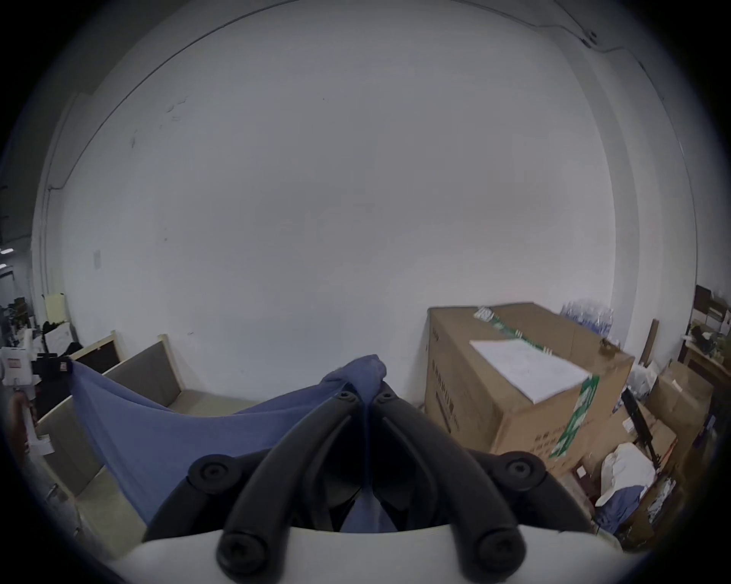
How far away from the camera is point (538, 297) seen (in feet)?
2.775

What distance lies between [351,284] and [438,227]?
0.418m

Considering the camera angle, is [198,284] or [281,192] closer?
[281,192]

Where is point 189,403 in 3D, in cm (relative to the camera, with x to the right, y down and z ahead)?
(-103.1, 65.5, 87.9)

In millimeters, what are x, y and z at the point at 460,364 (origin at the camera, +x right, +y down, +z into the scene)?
(255, 191, 523)

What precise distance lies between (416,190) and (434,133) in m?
0.279

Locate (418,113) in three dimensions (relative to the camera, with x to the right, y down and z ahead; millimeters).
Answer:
(227, -759, 690)

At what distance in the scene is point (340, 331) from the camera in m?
0.912

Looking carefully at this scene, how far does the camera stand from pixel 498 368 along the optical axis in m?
0.421

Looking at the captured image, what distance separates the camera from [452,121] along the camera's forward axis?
689 mm

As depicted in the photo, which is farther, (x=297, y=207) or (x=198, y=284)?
(x=198, y=284)

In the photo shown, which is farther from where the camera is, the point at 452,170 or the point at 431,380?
the point at 431,380

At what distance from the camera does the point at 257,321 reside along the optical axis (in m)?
0.917

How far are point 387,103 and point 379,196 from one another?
441mm

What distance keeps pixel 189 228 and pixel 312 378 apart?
982 mm

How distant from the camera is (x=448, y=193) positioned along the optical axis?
0.770 meters

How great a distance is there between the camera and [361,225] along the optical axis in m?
0.815

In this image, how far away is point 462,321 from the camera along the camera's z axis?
2.388 feet

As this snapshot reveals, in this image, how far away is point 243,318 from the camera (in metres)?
0.917

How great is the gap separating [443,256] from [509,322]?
0.366m

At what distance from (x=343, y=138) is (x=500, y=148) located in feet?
2.267
